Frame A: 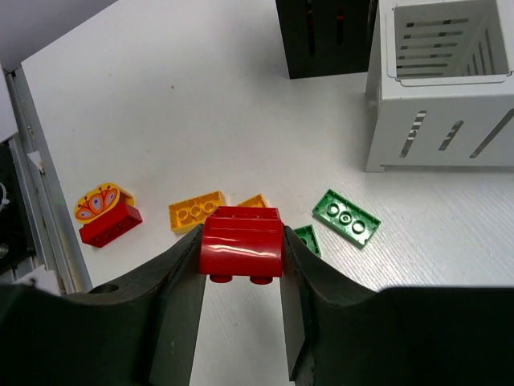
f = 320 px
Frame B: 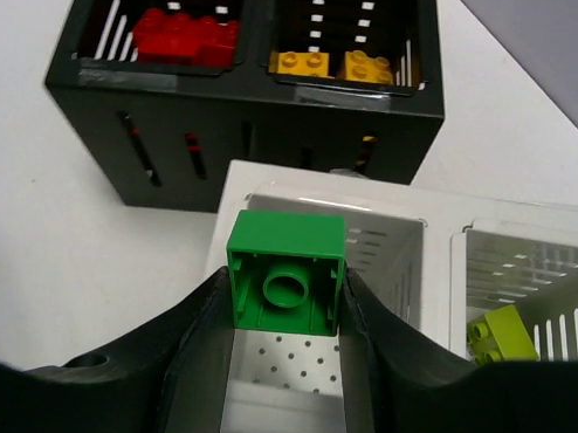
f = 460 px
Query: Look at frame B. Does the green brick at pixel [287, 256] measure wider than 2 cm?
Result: yes
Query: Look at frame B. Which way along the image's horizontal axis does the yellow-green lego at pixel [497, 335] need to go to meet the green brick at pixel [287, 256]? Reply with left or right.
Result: left
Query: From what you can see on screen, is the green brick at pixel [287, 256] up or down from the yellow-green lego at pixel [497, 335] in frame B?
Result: up
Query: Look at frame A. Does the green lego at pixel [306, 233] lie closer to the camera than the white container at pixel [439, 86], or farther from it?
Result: farther
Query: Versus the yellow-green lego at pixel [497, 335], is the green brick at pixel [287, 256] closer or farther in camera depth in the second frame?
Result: closer
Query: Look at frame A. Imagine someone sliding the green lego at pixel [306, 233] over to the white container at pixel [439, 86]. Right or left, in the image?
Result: right
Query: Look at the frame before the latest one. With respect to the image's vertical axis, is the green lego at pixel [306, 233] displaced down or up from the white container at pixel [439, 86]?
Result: down
